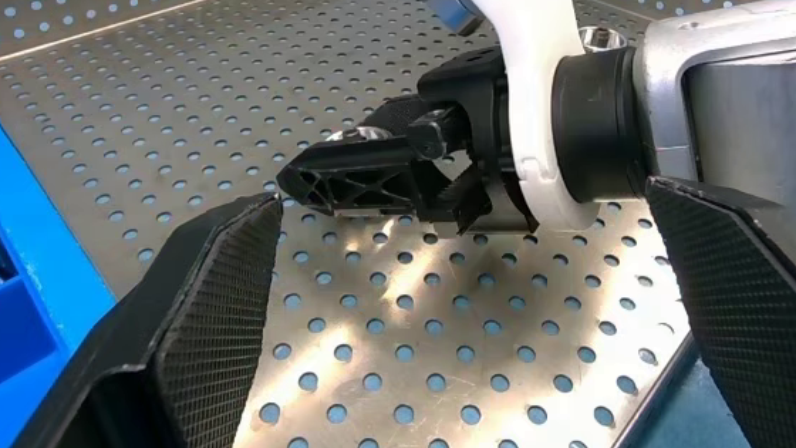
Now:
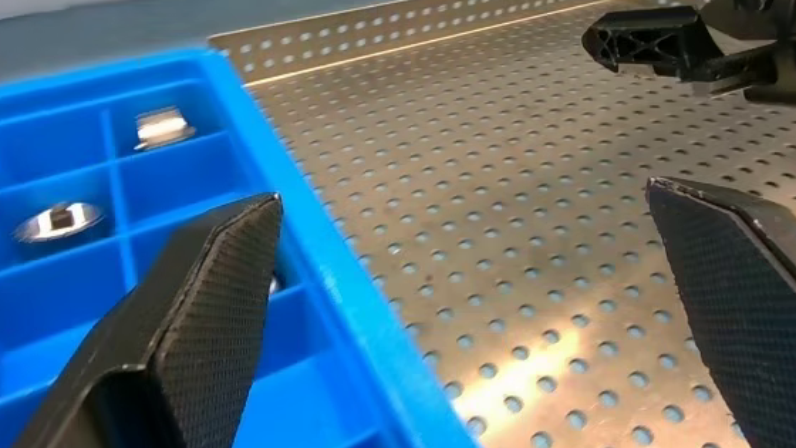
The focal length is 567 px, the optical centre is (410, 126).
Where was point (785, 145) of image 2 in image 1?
hidden
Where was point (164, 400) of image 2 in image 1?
on the gripper
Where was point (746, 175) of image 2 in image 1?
hidden
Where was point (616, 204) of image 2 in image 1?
hidden
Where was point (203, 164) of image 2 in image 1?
out of view
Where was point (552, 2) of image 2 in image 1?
out of view
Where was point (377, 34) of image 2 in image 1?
out of view
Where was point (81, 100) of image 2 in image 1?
out of view
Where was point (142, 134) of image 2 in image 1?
out of view
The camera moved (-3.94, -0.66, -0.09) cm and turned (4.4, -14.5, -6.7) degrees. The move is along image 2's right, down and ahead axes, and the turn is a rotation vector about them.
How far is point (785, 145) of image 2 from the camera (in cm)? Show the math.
Same point in image 1: hidden, so can't triangulate
Depth by eye ≈ 32.0 cm
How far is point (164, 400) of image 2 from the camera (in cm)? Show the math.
Same point in image 1: it moves with the camera, so can't triangulate
Depth by eye ≈ 6.1 cm
